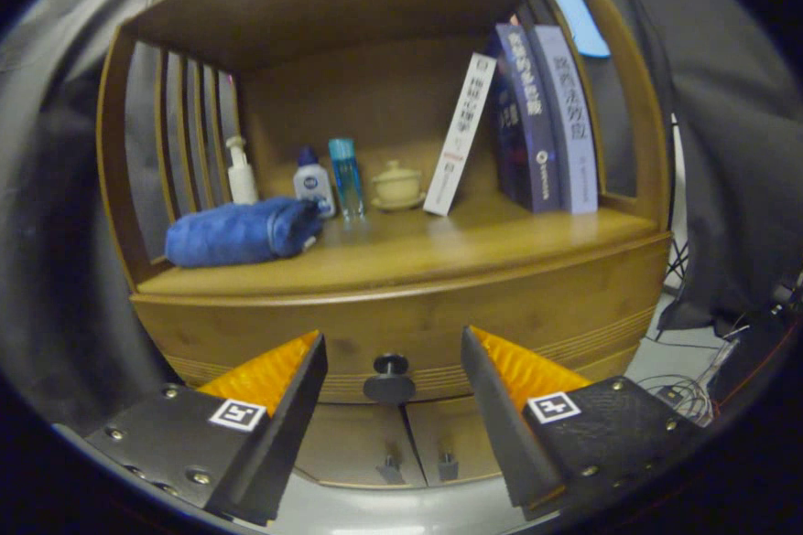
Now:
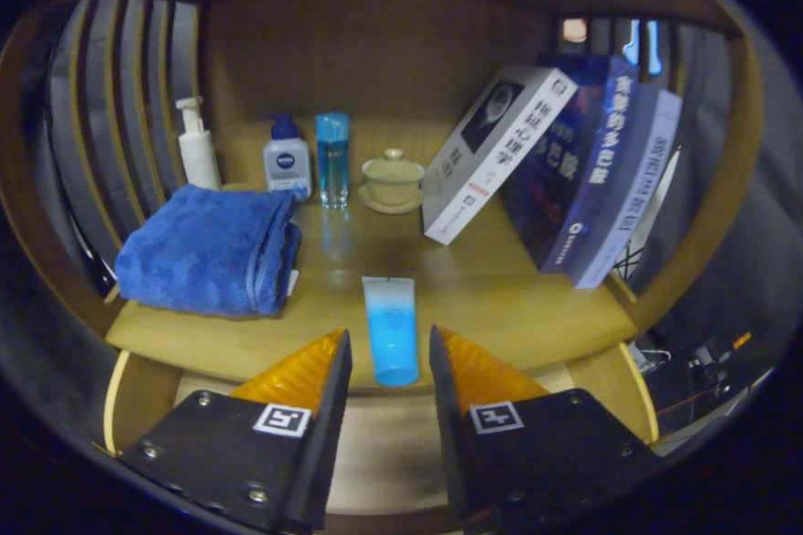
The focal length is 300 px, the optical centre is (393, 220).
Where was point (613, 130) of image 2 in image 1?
[524, 71]
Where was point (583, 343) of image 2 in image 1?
[586, 236]
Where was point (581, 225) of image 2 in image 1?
[546, 153]
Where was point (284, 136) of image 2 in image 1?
[307, 163]
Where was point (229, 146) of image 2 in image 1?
[268, 187]
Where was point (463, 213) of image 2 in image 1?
[449, 180]
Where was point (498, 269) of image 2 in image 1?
[491, 215]
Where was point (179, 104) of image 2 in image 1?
[227, 144]
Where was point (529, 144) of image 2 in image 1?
[478, 111]
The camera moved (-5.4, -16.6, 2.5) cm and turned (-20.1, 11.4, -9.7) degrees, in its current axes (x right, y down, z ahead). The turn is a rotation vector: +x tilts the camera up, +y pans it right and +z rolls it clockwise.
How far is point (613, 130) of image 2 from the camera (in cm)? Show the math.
Match in image 1: (524, 71)
Lens distortion: too large to triangulate
Estimated depth ≈ 19.7 cm
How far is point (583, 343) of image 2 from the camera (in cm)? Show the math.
Match in image 1: (586, 236)
Lens distortion: too large to triangulate
Estimated depth ≈ 20.7 cm
